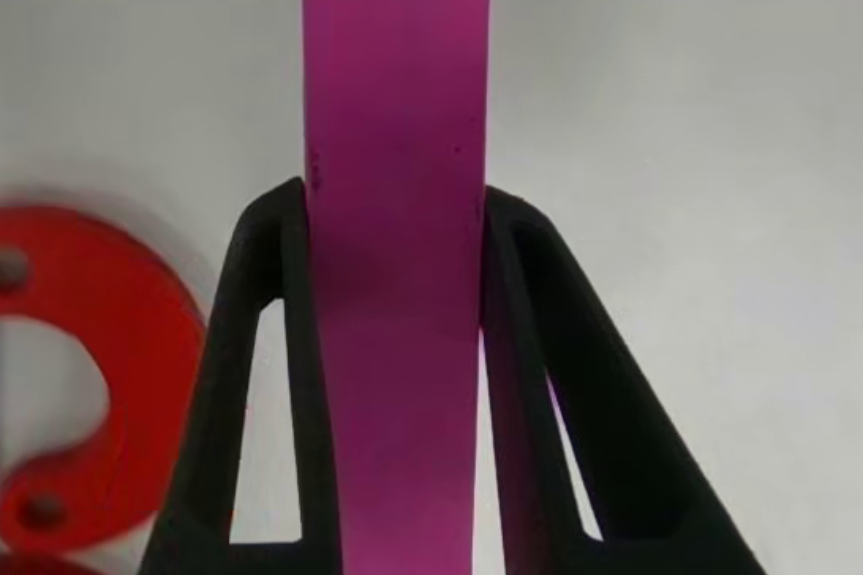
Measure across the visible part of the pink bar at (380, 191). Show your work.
Actual size ≈ 2.1 cm
Edges: (309, 191), (482, 191)
Apparent size = 482 - 309 = 173 px
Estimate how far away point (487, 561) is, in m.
0.220
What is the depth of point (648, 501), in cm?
8.7
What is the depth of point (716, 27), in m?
0.183
